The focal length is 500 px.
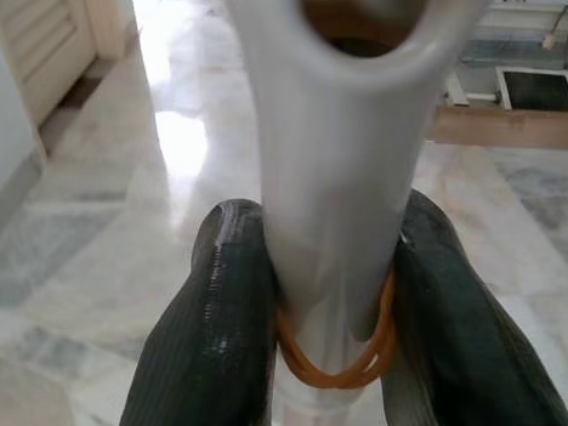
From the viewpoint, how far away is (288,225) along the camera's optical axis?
0.225 ft

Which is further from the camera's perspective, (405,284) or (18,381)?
(18,381)

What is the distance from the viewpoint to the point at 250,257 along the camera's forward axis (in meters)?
0.072

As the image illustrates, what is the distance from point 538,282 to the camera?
1044 mm

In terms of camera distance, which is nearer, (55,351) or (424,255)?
(424,255)

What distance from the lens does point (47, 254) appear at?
3.573ft

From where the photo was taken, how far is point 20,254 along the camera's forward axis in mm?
1089

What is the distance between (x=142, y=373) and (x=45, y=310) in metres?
1.035

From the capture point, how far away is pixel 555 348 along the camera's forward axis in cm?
92.9

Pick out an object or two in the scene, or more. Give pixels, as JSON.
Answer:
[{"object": "broom handle", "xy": [341, 146]}]

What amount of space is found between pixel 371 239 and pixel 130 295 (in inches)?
39.58

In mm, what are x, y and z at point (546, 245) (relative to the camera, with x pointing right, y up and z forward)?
(599, -74, 1126)

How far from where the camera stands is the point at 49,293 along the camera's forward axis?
100.8 centimetres

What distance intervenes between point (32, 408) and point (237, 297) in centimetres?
93.9

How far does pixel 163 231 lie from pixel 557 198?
38.76 inches

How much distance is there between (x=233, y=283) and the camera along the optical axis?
67mm

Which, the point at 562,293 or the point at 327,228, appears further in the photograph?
the point at 562,293

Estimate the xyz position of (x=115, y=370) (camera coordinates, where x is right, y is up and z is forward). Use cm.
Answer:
(-29.7, -27.9, 88.8)
